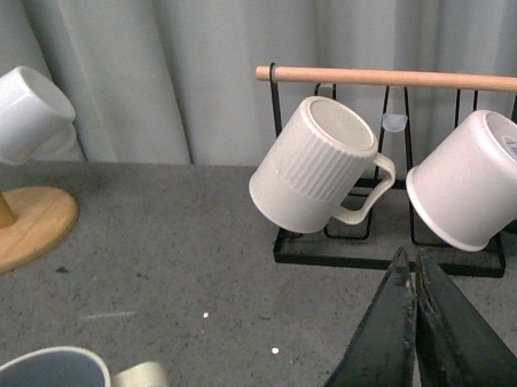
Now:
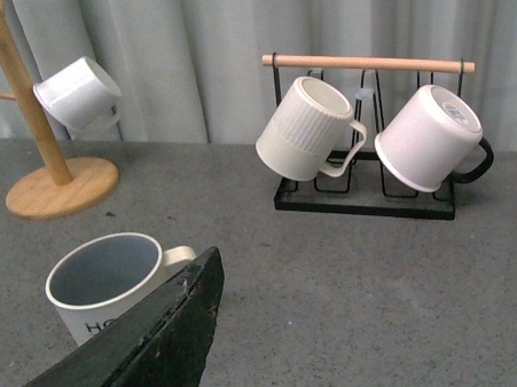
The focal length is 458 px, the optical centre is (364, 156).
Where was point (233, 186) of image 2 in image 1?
[221, 226]
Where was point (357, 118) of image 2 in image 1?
[380, 149]
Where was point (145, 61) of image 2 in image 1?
[107, 67]
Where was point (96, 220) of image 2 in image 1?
[44, 280]
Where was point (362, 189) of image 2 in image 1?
[384, 231]
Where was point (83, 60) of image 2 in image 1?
[17, 72]
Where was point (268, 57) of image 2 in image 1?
[264, 69]
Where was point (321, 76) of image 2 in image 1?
[333, 91]
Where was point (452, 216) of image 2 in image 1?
[501, 273]
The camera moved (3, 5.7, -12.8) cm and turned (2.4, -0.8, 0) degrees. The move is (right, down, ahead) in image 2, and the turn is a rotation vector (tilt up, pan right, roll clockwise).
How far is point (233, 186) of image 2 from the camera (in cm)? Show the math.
In image 1: (221, 226)
Lens distortion: small
Without the rotation = (221, 226) rotated by (-2.4, 0.8, 0) degrees = (227, 245)
Shift in y = 245 - 186 = 59 px
Pixels from centre = 245 - 156 = 89 px
Depth = (focal length × move down - pixels from centre × move ahead) / shift = (458 × 5.7 - 89 × (-12.8)) / 59 = (2610.6 - (-1139.2)) / 59 = 3749.8 / 59 = 63.6 cm
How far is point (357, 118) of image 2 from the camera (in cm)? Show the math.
In image 1: (380, 149)
Lens distortion: small
Without the rotation = (380, 149) rotated by (-2.4, 0.8, 0) degrees = (386, 168)
Shift in y = 168 - 118 = 50 px
Pixels from centre = 168 - 156 = 12 px
Depth = (focal length × move down - pixels from centre × move ahead) / shift = (458 × 5.7 - 12 × (-12.8)) / 50 = (2610.6 - (-153.6)) / 50 = 2764.2 / 50 = 55.3 cm
